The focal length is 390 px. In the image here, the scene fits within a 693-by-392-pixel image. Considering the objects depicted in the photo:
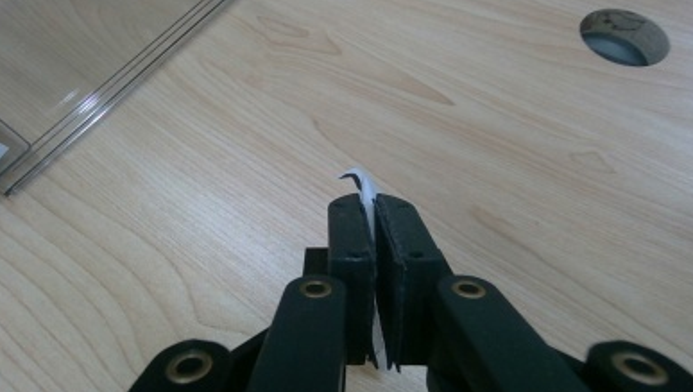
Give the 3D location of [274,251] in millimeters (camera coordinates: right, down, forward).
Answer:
(-32, 25, 170)

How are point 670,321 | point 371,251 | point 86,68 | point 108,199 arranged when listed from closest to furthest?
point 371,251, point 670,321, point 108,199, point 86,68

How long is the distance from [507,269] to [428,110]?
91 mm

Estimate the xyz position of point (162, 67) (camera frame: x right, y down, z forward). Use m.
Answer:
(-0.107, -0.075, 0.222)

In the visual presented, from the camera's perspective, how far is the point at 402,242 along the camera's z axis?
8.2 cm

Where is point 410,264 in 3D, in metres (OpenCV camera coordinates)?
(0.012, 0.013, 0.075)

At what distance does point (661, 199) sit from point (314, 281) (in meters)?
0.190

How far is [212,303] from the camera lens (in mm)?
159

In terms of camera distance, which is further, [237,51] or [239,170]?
[237,51]

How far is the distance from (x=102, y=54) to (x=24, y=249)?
0.403 ft

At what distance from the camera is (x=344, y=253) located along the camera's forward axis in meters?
0.079

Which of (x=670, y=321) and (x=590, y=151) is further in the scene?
(x=590, y=151)

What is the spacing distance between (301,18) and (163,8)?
90mm

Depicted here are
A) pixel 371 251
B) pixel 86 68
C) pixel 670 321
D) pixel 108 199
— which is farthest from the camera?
pixel 86 68

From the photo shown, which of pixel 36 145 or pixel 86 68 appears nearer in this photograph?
pixel 36 145

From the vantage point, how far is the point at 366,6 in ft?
0.815

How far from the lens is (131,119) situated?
20.5 centimetres

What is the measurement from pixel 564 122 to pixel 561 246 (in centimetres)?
7.1

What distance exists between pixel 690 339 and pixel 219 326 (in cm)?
18.7

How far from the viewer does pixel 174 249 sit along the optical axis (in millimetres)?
170

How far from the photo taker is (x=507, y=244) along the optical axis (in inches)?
6.83

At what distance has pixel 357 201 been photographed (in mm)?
109

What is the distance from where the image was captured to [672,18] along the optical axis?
244 mm
